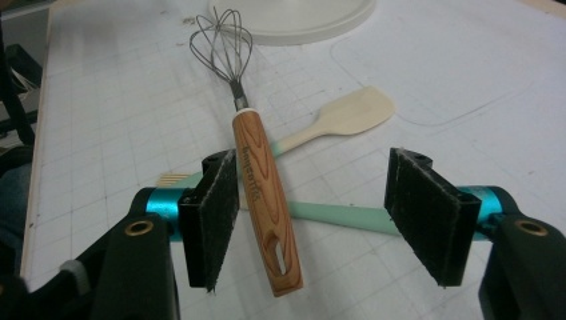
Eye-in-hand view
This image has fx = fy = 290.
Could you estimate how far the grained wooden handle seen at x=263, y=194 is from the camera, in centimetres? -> 15.9
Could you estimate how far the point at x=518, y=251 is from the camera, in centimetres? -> 5.7
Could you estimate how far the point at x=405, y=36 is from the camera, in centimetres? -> 29.6
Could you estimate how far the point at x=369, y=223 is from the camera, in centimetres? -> 16.9
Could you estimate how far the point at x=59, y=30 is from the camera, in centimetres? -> 38.4
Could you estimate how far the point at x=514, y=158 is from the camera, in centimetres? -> 19.4
